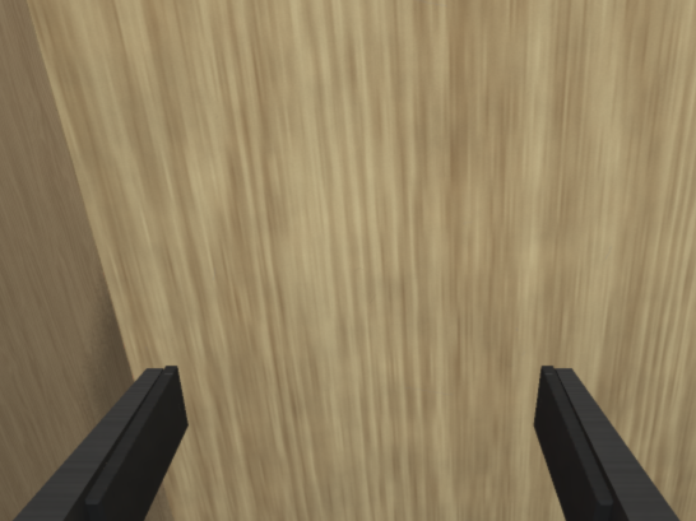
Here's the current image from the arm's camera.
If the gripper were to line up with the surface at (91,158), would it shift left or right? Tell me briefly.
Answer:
Hmm, left.
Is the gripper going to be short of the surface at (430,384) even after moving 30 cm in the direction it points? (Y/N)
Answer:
N
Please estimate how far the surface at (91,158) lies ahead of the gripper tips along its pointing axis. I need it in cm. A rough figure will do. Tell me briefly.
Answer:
23 cm more.
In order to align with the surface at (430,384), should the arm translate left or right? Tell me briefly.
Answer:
Right for the surface at (430,384).
